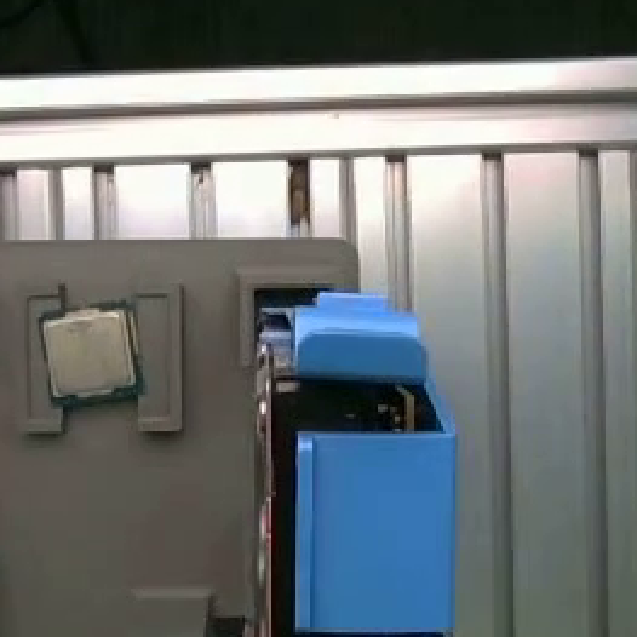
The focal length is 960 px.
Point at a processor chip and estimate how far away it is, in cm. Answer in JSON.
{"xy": [90, 340], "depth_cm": 37.3}
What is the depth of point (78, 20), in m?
1.232
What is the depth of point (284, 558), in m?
0.117
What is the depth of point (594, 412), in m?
0.398
